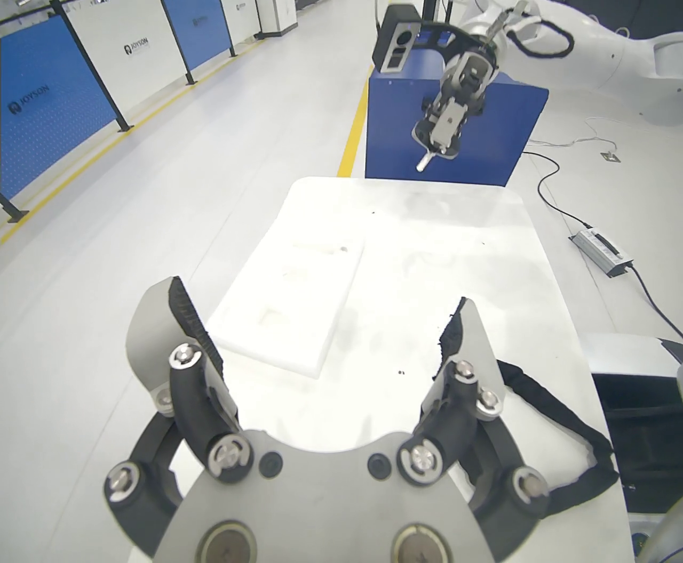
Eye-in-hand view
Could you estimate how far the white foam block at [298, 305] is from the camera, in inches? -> Roughly 17.3 in from the viewpoint.
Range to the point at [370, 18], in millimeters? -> 4511 mm from the camera.
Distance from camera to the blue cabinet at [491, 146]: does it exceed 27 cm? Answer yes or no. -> Yes
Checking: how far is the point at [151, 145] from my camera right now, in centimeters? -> That's 236.5 cm.
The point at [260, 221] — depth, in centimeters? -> I'd say 156.1 cm.
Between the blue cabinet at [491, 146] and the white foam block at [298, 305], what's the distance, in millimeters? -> I'd say 644 mm.
